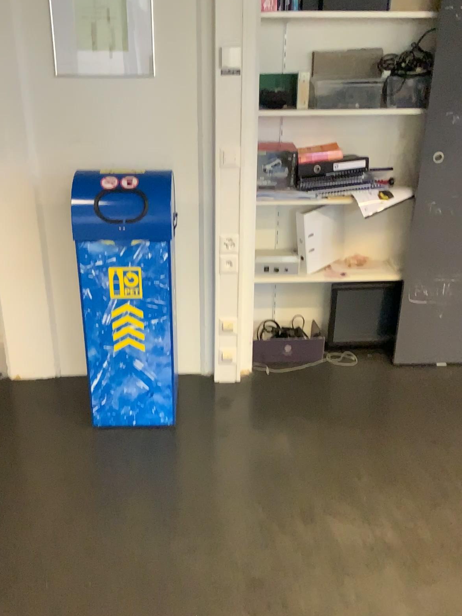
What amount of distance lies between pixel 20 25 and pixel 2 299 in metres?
1.20

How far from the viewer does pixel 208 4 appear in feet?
8.20

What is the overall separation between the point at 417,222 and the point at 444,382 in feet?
2.64

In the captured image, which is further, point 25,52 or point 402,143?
point 402,143

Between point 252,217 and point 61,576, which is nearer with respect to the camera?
point 61,576

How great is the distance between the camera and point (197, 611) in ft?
6.04

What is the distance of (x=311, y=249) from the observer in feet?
10.4

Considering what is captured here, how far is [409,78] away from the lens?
2876 millimetres

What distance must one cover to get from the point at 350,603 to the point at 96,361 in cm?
133

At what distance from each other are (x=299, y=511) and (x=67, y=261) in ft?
5.07

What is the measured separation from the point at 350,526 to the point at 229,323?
1.14 meters

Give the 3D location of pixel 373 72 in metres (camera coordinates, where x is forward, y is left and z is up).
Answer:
(2.96, -0.67, 1.11)

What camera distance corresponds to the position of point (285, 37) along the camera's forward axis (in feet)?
9.56

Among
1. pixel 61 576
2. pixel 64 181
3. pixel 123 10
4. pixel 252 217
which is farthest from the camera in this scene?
pixel 252 217

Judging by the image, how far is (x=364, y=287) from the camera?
10.9ft

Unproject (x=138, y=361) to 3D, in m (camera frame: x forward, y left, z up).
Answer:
(2.58, 0.38, -0.22)

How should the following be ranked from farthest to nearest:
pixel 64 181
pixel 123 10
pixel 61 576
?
pixel 64 181, pixel 123 10, pixel 61 576

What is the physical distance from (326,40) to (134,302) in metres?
1.54

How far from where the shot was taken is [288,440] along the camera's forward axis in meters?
2.66

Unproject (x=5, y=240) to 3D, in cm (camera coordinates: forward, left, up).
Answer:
(283, 103, 31)

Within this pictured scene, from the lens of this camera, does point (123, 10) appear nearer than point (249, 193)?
Yes

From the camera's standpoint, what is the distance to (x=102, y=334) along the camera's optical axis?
2539 mm

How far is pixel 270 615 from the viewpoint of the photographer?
6.02ft
